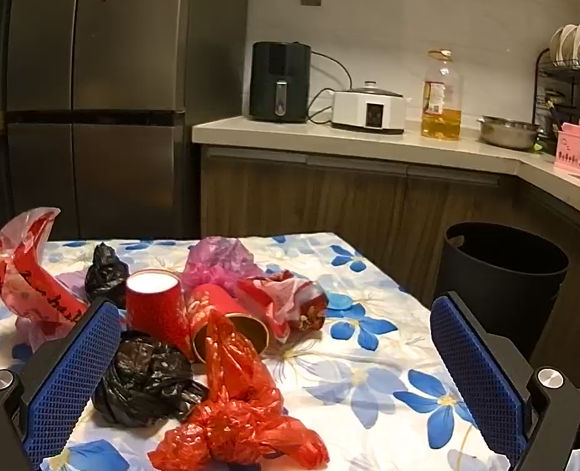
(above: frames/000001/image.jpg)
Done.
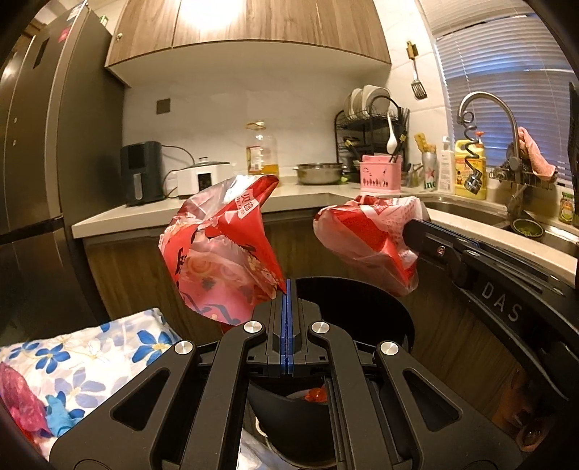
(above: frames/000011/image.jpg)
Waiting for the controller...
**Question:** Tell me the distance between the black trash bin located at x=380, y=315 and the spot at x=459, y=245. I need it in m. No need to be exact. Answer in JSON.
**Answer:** {"answer_m": 0.23}

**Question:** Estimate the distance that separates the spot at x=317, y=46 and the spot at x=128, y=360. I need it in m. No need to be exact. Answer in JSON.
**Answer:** {"answer_m": 1.33}

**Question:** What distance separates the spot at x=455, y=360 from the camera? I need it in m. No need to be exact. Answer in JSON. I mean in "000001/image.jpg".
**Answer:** {"answer_m": 0.10}

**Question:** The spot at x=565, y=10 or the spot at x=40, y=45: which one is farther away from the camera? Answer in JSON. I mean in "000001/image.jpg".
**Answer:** {"answer": "spot at x=565, y=10"}

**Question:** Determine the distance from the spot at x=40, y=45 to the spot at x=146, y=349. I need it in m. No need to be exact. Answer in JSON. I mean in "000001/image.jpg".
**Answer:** {"answer_m": 1.17}

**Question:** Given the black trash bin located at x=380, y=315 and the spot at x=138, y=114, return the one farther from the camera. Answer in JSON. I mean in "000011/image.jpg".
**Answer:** {"answer": "spot at x=138, y=114"}

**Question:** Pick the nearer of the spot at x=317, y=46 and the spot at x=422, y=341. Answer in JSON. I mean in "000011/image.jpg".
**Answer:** {"answer": "spot at x=422, y=341"}

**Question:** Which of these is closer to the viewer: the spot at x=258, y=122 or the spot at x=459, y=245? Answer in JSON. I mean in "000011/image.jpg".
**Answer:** {"answer": "spot at x=459, y=245"}

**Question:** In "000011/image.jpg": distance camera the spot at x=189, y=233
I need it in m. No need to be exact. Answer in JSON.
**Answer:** {"answer_m": 0.12}

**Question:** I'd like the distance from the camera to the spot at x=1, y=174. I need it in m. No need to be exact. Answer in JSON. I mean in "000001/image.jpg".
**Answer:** {"answer_m": 1.14}

